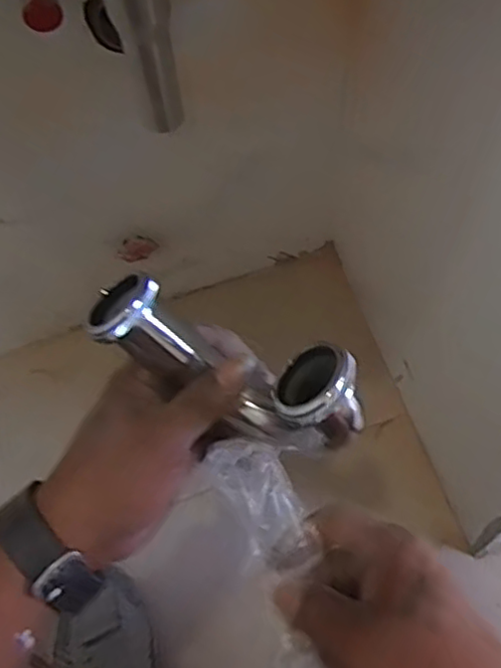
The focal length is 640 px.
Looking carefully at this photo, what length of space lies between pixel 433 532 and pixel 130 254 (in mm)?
523

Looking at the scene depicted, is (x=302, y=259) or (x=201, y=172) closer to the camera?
(x=201, y=172)

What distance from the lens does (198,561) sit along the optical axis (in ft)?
2.645

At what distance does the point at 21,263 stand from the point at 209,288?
0.269 m

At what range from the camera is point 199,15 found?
0.661 meters

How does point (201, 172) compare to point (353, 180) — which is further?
point (353, 180)

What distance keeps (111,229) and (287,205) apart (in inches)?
9.94

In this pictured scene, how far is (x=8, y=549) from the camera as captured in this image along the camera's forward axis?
34.4 centimetres

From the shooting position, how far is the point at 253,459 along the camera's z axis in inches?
14.66

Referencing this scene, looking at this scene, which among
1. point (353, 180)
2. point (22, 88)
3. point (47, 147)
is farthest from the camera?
point (353, 180)

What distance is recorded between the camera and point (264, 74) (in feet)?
2.531

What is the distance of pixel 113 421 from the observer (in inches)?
13.77

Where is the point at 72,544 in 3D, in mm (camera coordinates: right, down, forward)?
(-85, 99, 340)

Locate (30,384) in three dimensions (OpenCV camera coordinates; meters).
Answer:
(-0.313, 0.066, 0.982)

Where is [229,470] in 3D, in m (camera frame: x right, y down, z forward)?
(-0.011, 0.074, 0.376)

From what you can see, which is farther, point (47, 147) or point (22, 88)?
point (47, 147)

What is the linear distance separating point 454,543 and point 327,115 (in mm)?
576

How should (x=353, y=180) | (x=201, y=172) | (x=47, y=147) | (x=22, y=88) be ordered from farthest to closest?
(x=353, y=180) > (x=201, y=172) > (x=47, y=147) > (x=22, y=88)

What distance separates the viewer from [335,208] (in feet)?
3.142

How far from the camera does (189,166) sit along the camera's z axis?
2.715ft

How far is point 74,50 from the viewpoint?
2.144 feet

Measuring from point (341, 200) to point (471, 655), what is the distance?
0.742 m
